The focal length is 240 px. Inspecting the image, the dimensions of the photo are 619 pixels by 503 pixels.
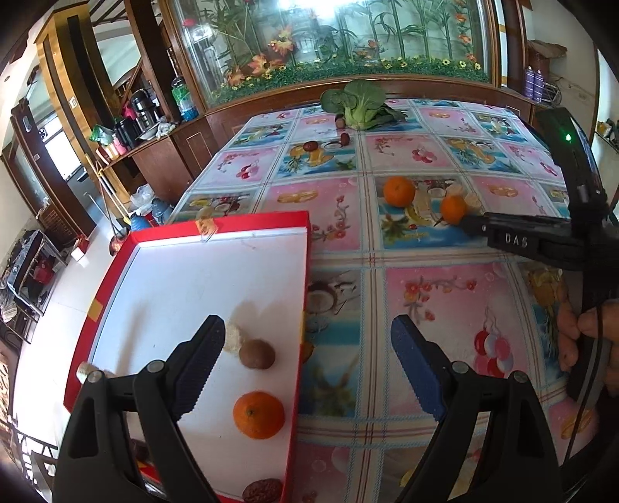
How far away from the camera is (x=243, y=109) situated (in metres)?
1.153

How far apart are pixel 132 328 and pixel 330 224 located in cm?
25.0

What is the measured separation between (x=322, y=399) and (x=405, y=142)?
1.305 ft

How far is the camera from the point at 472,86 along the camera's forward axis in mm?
830

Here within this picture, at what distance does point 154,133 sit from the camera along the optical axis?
44.06 inches

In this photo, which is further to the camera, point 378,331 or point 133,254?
point 133,254

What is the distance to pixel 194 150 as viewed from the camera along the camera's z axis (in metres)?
1.279

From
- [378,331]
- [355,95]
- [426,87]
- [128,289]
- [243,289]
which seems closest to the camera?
[378,331]

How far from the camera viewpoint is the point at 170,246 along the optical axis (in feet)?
0.905

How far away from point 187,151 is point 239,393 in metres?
1.509

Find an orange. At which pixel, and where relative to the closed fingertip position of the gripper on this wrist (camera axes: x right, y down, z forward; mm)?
(258, 414), offset (-28, 60, -14)

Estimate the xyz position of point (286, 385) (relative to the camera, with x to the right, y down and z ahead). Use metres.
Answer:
(-0.014, 0.093, 0.151)

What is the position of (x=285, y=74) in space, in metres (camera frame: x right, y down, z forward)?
(-0.119, -0.999, 1.039)

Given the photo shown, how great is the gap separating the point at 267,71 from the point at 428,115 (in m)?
1.044

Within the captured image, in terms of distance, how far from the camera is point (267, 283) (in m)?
0.216

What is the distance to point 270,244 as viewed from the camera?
0.816 ft

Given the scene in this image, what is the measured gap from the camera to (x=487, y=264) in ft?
0.594

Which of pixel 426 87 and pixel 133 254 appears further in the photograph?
pixel 426 87
